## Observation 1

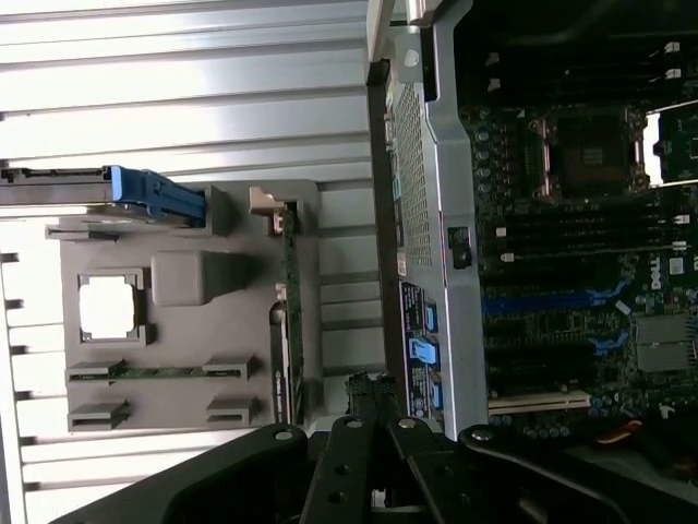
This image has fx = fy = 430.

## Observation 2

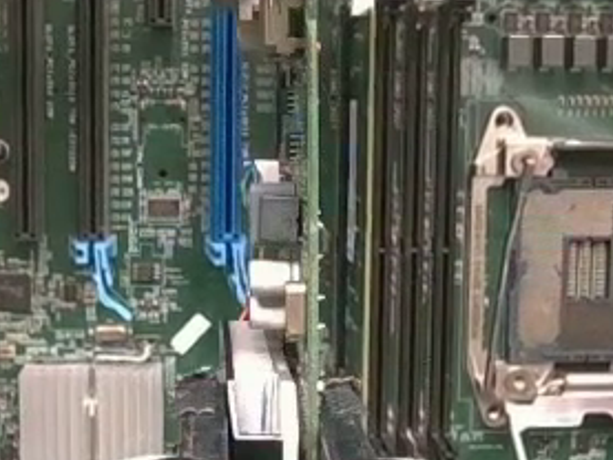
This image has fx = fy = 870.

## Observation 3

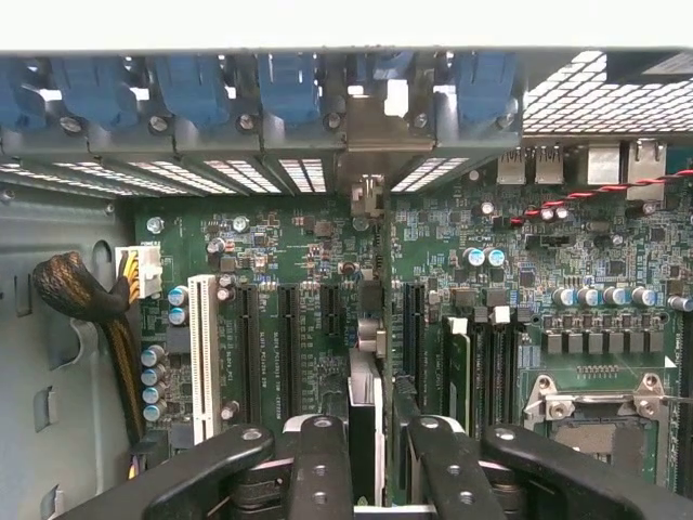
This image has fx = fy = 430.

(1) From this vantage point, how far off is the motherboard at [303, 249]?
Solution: 0.210 meters.
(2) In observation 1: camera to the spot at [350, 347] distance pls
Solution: 0.372 meters.
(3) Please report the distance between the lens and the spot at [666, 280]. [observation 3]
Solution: 0.214 meters.
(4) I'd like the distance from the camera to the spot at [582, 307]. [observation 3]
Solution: 0.214 meters.
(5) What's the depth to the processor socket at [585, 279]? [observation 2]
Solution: 0.290 meters.
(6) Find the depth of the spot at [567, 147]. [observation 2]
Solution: 0.279 meters.
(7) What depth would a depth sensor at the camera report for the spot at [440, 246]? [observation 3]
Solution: 0.211 meters.
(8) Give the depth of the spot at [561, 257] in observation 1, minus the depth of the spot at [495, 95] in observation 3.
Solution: 0.261 meters.
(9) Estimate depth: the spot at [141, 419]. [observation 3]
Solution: 0.209 meters.
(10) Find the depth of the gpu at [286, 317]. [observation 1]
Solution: 0.291 meters.
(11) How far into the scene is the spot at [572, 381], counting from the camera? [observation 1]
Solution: 0.354 meters.
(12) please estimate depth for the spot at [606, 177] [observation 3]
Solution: 0.183 meters.
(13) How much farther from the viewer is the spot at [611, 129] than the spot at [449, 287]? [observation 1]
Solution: 0.146 meters.
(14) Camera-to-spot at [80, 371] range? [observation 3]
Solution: 0.175 meters.
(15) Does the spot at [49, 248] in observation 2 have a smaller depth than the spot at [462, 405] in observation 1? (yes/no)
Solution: No.
